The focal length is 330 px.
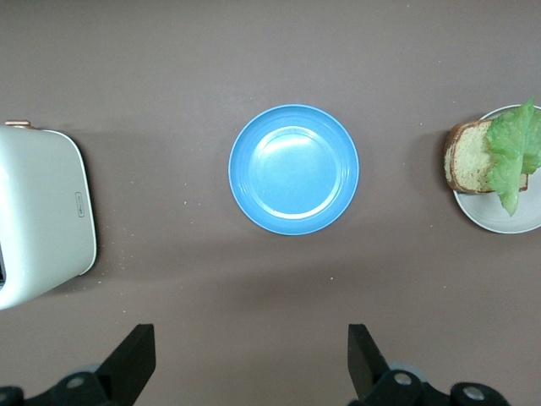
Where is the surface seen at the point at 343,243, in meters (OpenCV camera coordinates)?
(0.115, 0.060, 0.538)

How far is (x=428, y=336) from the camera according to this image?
55.9cm

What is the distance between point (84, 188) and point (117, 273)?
5.87 inches

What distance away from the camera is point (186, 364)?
0.564 meters

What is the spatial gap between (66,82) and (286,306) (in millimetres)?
500

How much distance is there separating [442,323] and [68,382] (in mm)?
594

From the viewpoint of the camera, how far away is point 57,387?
102 millimetres

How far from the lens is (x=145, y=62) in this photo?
0.501 m

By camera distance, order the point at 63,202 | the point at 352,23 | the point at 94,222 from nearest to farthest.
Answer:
the point at 63,202 → the point at 352,23 → the point at 94,222

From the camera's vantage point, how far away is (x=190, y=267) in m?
0.542

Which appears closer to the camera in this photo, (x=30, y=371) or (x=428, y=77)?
(x=428, y=77)

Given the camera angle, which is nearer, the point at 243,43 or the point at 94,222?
the point at 243,43

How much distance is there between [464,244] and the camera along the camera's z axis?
53.9 centimetres

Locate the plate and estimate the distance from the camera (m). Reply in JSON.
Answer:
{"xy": [499, 216], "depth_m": 0.524}

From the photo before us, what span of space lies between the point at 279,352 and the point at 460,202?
1.261ft

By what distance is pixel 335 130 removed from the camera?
49.7cm

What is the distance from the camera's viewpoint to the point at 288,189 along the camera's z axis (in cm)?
51.7

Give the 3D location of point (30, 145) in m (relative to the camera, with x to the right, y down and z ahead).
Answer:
(-0.305, -0.077, 0.407)
